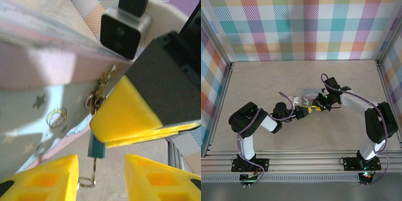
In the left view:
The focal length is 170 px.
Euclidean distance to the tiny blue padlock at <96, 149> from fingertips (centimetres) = 1.0
